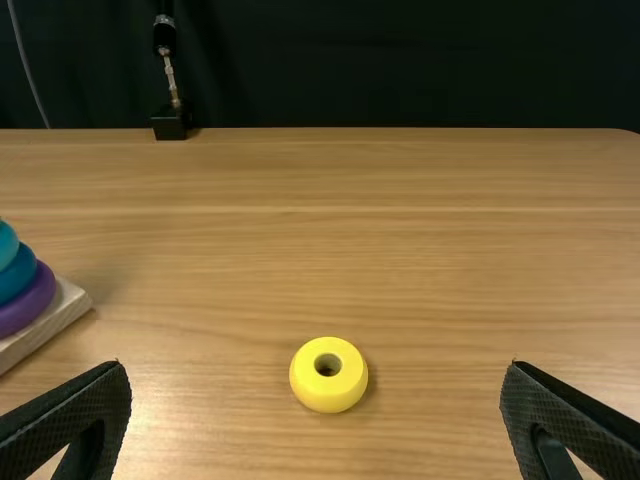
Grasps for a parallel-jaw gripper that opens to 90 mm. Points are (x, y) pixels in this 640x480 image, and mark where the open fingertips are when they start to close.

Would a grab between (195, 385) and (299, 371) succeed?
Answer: No

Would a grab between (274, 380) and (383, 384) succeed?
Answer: Yes

